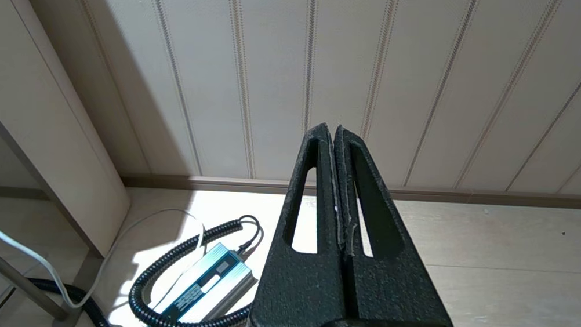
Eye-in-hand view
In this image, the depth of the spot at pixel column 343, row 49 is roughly 0.475 metres.
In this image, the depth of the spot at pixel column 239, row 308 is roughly 0.546 metres.
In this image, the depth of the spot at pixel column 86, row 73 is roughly 0.531 metres.
